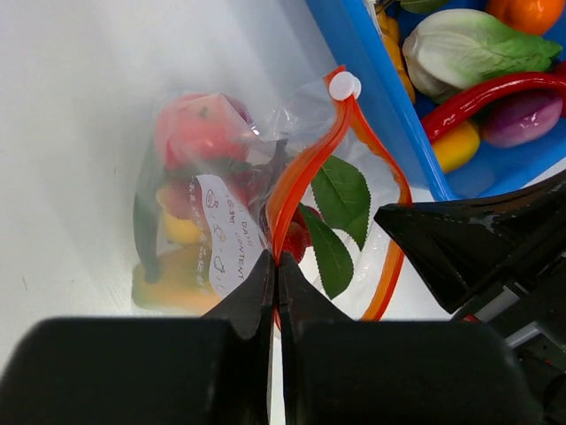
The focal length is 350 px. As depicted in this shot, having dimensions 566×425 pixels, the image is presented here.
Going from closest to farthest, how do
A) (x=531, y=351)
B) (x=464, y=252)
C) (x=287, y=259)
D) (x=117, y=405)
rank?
(x=117, y=405), (x=287, y=259), (x=464, y=252), (x=531, y=351)

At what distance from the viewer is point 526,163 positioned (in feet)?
1.163

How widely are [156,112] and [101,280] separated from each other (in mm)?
196

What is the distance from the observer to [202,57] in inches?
15.29

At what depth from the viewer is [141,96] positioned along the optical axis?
377 millimetres

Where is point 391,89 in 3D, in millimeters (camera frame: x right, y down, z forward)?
(97, -114, 311)

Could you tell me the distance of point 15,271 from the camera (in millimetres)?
360

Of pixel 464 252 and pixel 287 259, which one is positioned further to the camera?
pixel 464 252

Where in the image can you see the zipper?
(305,168)

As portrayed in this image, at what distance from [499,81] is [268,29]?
10.25 inches

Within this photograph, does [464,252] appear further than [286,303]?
Yes

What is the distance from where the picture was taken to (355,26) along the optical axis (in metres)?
0.301

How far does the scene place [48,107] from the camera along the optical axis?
0.358 meters

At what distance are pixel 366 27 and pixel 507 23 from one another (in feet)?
0.771

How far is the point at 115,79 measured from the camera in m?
0.370

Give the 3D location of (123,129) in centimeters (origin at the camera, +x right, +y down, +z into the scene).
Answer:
(-17.6, -9.4, 37.5)

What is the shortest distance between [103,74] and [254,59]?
0.543 feet

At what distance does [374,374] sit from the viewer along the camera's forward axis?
0.101 feet

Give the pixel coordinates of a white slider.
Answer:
(343, 86)
